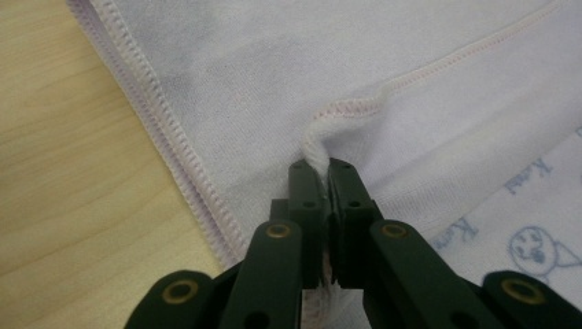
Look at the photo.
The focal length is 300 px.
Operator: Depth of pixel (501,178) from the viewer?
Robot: approximately 0.139 m
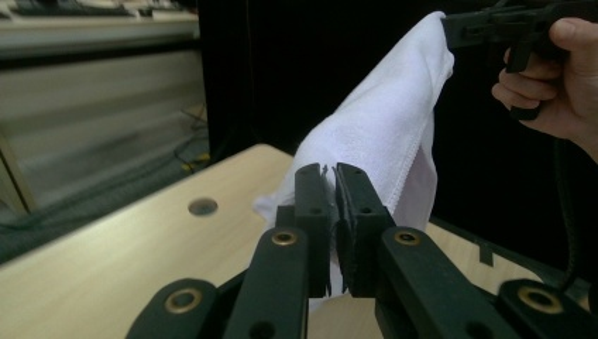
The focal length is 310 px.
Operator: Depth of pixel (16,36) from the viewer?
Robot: approximately 1.031 m
